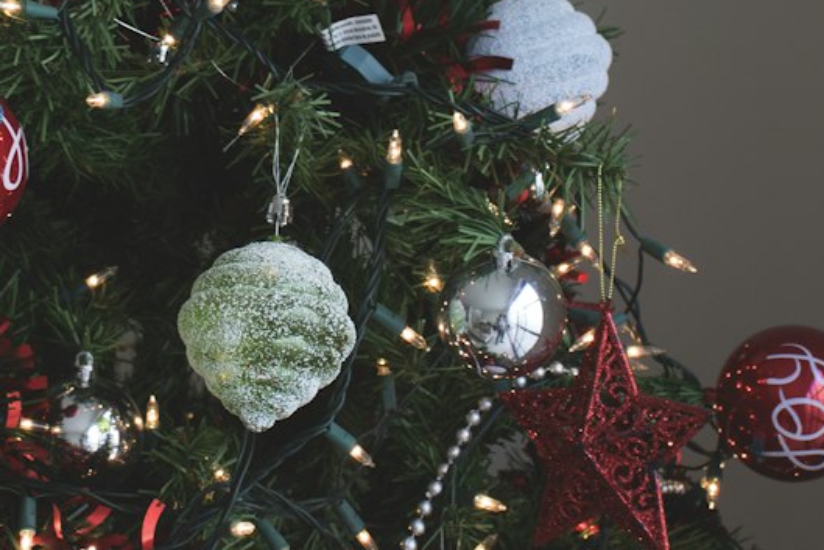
So how far away from us is the silver ball ornament seen at <505, 312> in this picture, in millimetres?
=> Approximately 1168 millimeters.
Width across the silver ball ornament seen at <505, 312>, please. Use millimetres.
=> 60 millimeters or so.
